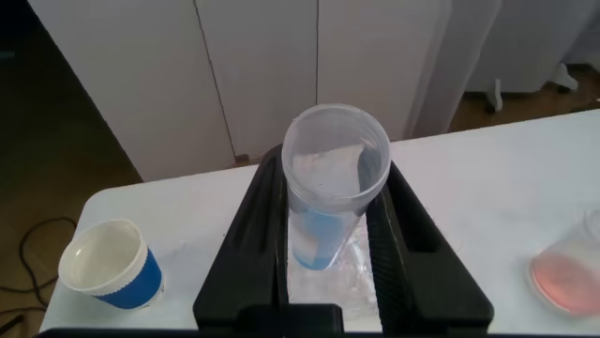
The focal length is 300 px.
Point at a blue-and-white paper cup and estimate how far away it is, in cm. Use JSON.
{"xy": [109, 268], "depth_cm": 30.8}
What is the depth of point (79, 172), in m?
1.516
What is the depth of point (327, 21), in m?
1.051
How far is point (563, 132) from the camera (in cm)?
50.2
